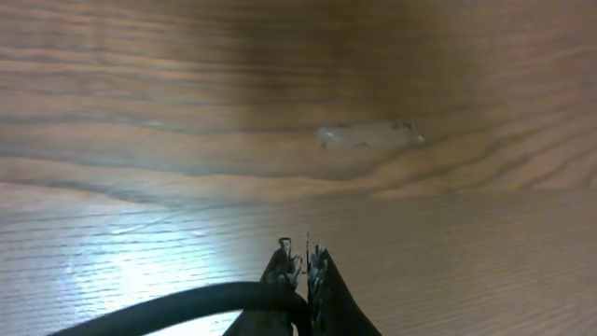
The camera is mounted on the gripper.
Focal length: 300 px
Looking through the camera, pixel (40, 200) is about 168 mm away.
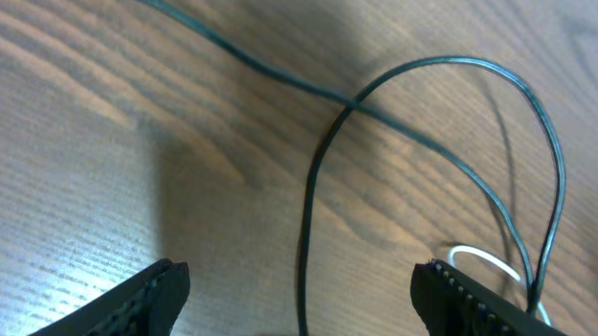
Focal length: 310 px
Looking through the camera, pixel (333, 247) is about 182 mm away.
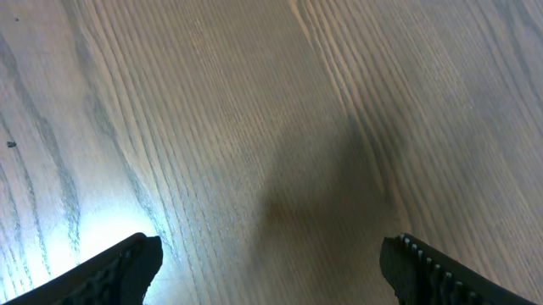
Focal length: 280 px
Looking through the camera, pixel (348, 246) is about 238 mm away.
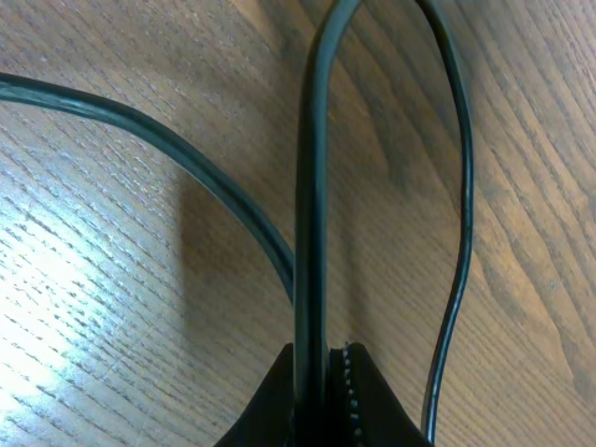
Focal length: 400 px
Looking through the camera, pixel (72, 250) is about 128 mm away.
